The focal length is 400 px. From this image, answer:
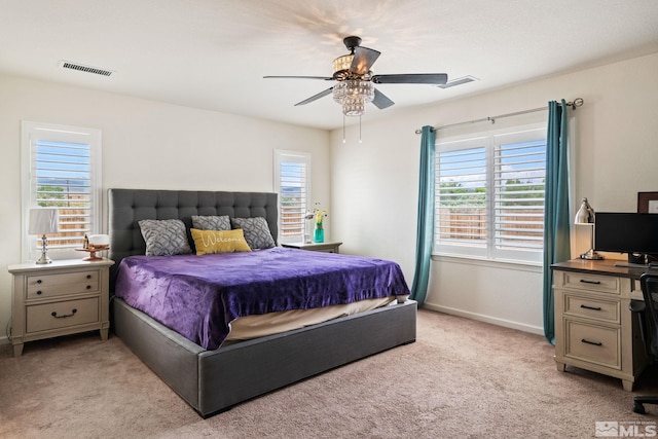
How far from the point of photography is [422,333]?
4039 mm

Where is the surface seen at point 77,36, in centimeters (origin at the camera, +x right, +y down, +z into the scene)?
(-183, -133, 289)

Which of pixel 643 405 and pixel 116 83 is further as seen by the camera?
pixel 116 83

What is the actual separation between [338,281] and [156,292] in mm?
1427

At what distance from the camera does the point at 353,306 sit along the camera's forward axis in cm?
328

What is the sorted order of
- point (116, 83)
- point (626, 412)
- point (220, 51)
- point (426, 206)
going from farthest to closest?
point (426, 206), point (116, 83), point (220, 51), point (626, 412)

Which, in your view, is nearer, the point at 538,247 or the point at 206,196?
the point at 538,247

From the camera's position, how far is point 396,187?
5355 millimetres

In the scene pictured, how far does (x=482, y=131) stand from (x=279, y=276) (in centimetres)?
294

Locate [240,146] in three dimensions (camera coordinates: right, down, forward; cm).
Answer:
(-120, -98, 536)

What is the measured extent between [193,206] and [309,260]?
6.17 ft

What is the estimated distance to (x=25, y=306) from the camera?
342 centimetres

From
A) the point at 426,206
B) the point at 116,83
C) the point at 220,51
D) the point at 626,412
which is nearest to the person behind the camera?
the point at 626,412

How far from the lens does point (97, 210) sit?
166 inches

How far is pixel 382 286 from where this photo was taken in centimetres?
353

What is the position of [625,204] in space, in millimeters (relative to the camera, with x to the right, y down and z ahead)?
(2558, -133, 3436)

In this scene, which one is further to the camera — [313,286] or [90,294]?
[90,294]

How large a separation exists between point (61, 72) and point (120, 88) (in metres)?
0.58

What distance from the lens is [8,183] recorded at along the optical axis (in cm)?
374

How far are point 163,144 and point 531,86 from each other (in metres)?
4.07

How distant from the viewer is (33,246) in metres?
3.88

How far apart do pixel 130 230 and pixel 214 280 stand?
2139mm

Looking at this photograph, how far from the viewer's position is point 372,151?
566cm
